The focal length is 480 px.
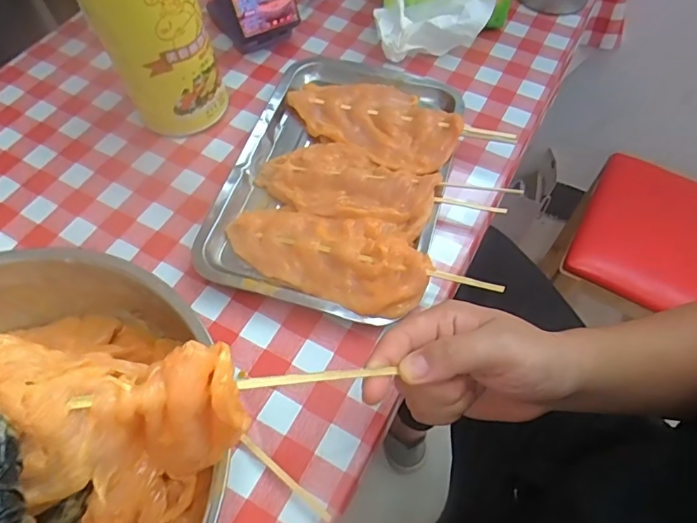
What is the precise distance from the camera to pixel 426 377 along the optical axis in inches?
11.05

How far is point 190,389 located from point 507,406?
0.710ft

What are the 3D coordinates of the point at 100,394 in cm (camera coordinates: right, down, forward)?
(-10.0, 5.4, 19.7)

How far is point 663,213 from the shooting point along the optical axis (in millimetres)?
801

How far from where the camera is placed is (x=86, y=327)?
1.226ft

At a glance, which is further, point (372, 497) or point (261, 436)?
point (372, 497)

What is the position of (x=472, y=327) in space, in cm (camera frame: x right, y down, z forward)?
(7.9, 4.2, 30.0)

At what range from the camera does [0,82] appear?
1.888ft

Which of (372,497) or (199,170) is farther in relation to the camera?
(372,497)

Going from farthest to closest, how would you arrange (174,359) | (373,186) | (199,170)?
(199,170), (373,186), (174,359)

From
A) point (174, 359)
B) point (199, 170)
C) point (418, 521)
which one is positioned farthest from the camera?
point (418, 521)

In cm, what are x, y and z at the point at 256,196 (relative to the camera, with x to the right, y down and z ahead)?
(-9.1, -6.5, 47.7)

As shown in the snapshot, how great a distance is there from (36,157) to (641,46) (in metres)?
0.835

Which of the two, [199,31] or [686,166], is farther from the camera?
[686,166]

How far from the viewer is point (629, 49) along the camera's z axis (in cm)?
71.9

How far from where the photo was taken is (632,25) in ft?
2.256

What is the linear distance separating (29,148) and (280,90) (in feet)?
0.898

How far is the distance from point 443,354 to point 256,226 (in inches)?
9.01

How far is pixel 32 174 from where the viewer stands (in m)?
0.500

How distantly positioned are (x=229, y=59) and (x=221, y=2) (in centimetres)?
8.8

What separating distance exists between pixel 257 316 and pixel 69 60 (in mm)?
427

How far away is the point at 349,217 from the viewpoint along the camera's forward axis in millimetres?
428

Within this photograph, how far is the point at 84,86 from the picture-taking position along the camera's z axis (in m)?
0.572
